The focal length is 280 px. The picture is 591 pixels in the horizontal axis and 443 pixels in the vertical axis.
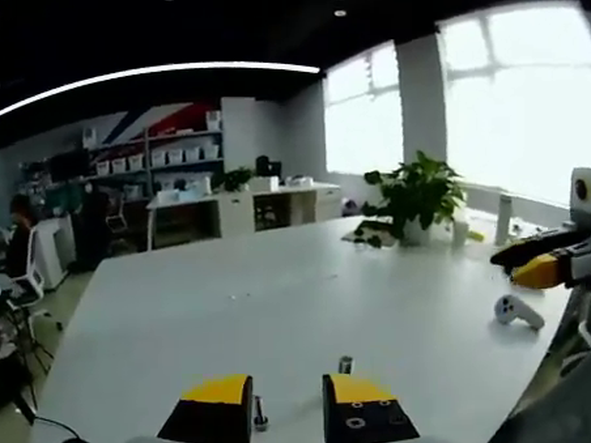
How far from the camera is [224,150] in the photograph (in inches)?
194.54

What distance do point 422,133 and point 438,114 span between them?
296 mm

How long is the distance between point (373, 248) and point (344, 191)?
3.217 m

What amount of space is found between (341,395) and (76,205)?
3.882m

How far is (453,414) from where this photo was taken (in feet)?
0.855

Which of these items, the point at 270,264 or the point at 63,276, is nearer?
the point at 270,264

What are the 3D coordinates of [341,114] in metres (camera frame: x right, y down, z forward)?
(0.699, -1.616, 3.905)

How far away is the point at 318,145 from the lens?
4571 millimetres

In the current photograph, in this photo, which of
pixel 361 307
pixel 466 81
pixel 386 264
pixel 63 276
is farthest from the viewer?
pixel 63 276

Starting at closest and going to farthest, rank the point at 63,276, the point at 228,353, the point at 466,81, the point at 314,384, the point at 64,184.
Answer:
the point at 314,384
the point at 228,353
the point at 466,81
the point at 63,276
the point at 64,184

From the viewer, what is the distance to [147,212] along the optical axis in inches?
171.74

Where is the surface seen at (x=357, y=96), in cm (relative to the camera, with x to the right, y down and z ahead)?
(87.1, -176.8, 353.3)

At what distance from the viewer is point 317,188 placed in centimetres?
342.3

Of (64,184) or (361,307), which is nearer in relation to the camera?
(361,307)

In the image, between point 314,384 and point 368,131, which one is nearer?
point 314,384

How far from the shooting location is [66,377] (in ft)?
1.017

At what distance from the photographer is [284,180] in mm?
3952

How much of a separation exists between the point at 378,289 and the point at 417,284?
0.387 ft

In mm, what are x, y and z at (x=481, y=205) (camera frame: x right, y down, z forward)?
(1743, -197, 2172)

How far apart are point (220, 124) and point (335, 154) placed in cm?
224.1

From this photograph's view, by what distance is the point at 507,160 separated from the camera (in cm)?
186.2

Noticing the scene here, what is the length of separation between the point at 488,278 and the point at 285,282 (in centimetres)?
60.6

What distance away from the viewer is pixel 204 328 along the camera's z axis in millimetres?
509
